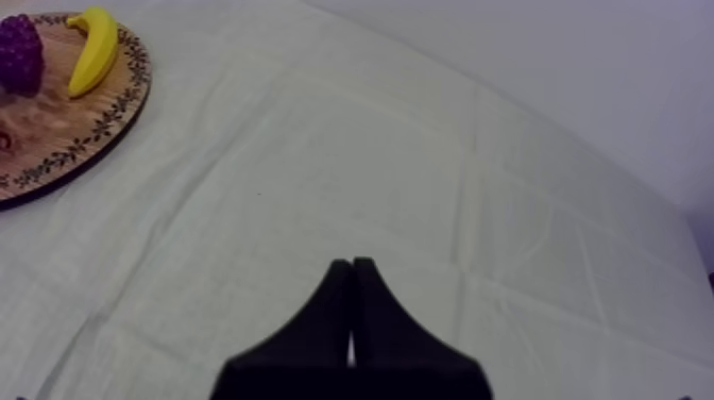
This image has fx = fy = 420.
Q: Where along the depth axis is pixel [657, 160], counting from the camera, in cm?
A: Pixel [657, 160] sits about 57.6cm away.
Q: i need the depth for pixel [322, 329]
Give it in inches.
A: 2.8in, roughly.
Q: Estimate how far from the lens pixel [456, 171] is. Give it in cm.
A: It's 43.5cm away.
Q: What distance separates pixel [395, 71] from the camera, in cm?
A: Roughly 53.8cm from the viewpoint.
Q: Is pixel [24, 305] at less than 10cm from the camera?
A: no
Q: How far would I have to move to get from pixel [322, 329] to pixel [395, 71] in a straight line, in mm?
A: ~508mm
